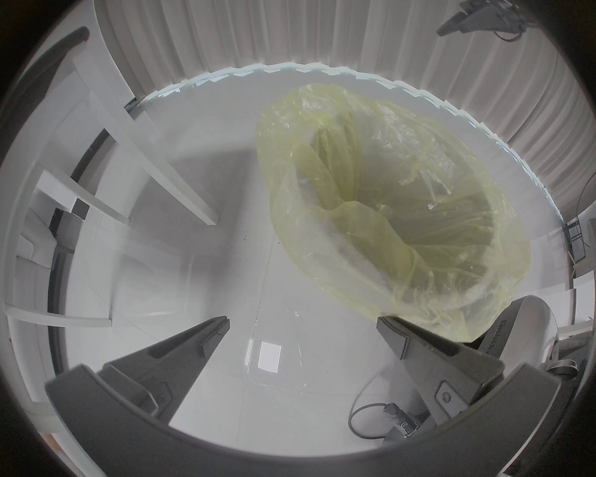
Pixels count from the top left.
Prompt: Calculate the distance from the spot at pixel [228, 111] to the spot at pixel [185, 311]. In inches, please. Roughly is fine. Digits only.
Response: 30

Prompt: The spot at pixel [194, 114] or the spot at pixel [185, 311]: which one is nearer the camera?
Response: spot at pixel [185, 311]

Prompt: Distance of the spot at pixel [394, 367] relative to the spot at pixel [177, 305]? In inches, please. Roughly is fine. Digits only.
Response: 20

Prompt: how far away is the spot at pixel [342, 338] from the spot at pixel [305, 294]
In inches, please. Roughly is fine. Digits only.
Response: 5

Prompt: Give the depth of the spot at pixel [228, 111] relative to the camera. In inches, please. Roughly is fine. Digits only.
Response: 22

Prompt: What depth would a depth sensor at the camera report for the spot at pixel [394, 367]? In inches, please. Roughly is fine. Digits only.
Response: 10

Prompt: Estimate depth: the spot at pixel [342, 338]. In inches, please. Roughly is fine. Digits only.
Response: 11

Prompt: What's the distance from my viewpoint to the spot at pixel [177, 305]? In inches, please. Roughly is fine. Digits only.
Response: 12

